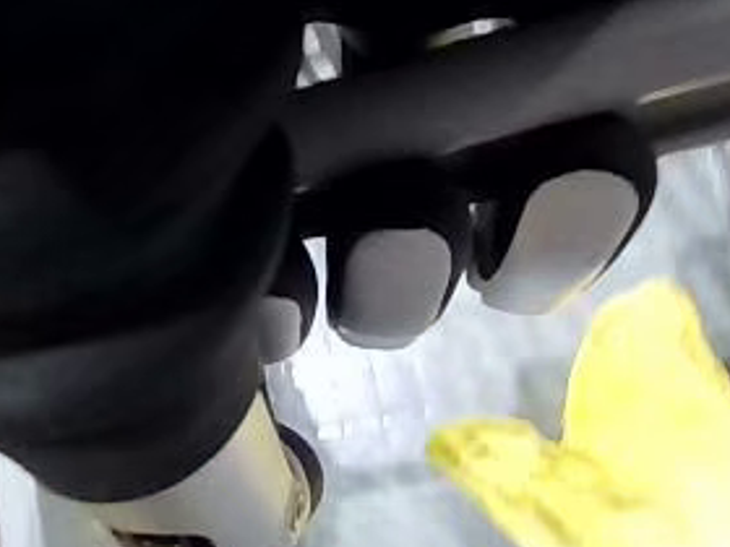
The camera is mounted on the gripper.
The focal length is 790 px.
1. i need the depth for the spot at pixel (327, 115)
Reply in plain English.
From the viewpoint of this photo, the spot at pixel (327, 115) is 4 inches away.
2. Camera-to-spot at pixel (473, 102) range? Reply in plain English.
The camera is separated from the spot at pixel (473, 102) by 4 inches.
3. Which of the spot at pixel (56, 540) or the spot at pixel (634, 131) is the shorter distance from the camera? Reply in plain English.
Of the spot at pixel (56, 540) and the spot at pixel (634, 131), the lower depth value goes to the spot at pixel (634, 131).
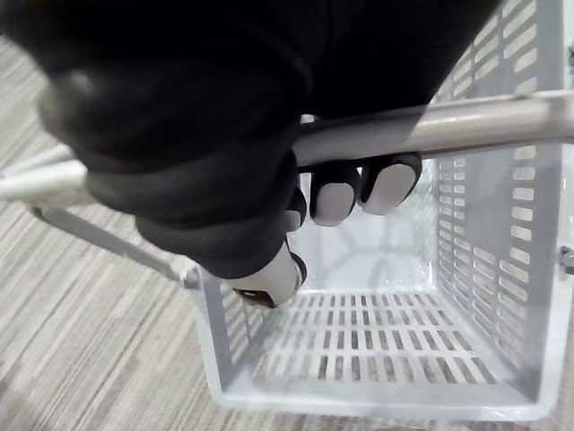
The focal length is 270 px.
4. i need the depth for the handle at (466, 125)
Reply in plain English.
From the viewpoint of this photo, the handle at (466, 125) is 3 inches away.
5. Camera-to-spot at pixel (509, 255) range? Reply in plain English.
The camera is separated from the spot at pixel (509, 255) by 8 inches.
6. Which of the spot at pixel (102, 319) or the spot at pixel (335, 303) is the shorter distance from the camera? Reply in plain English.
Of the spot at pixel (102, 319) and the spot at pixel (335, 303), the lower depth value goes to the spot at pixel (335, 303).
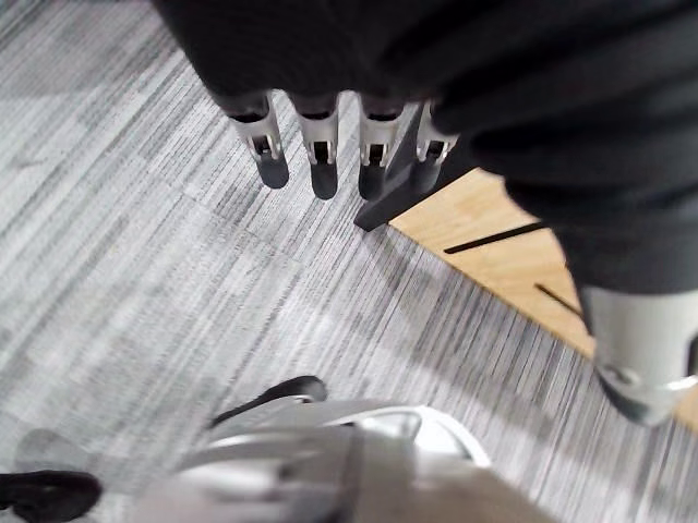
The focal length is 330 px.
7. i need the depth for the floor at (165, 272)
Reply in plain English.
From the viewpoint of this photo, the floor at (165, 272) is 19 inches away.
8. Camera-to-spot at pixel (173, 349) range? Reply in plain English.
The camera is separated from the spot at pixel (173, 349) by 19 inches.
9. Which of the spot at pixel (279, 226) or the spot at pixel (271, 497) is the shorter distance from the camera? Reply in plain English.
Of the spot at pixel (279, 226) and the spot at pixel (271, 497), the lower depth value goes to the spot at pixel (271, 497).
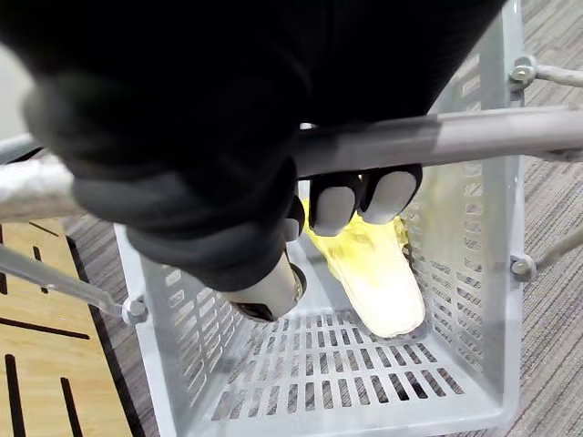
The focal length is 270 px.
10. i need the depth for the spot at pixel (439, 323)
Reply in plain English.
From the viewpoint of this photo, the spot at pixel (439, 323) is 11 inches away.
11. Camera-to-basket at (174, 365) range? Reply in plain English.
The camera is separated from the basket at (174, 365) by 8 inches.
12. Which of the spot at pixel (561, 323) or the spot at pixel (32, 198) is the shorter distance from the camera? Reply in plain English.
Of the spot at pixel (561, 323) and the spot at pixel (32, 198), the lower depth value goes to the spot at pixel (32, 198).
